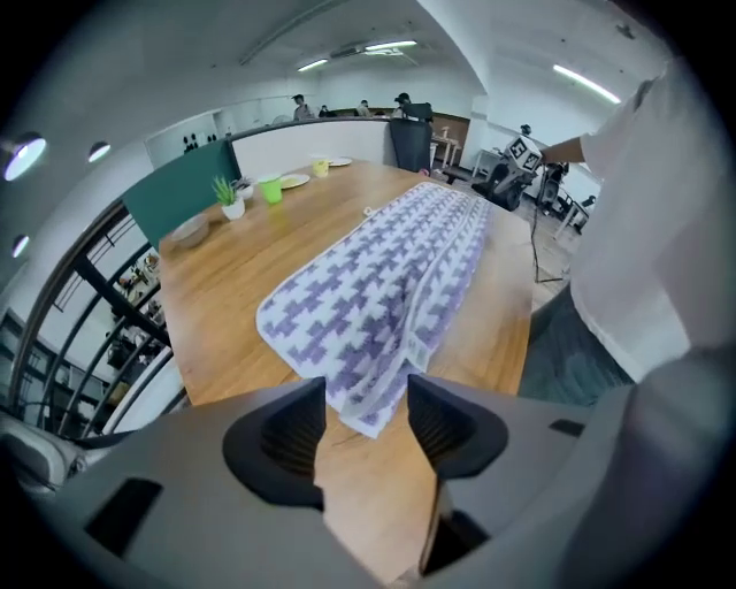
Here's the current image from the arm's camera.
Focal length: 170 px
Operator: Please compute the straight-line distance between the towel @ column 380, row 289 and the point at column 438, row 189. (in centimeters)
Robot: 56.0
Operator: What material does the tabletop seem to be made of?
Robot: Wood
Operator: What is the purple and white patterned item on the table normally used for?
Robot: Drying
Operator: Give an estimate of the distance between the point at column 262, row 373 and the point at column 222, row 372. (in centimeters)
Robot: 6.5
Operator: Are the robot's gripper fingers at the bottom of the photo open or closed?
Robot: The gripper fingers are open, with a gap between them.
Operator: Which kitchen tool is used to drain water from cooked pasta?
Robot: A colander
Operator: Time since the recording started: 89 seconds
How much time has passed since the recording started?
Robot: 89 seconds have passed since the recording started.
